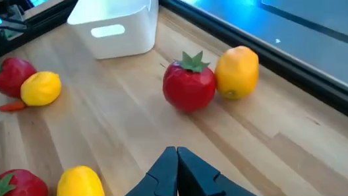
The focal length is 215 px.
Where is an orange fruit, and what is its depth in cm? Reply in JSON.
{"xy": [238, 69], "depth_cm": 25.5}
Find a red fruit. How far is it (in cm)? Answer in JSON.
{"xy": [189, 83], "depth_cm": 25.0}
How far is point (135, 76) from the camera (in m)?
0.361
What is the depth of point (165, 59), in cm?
37.1
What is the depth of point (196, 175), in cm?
7.2
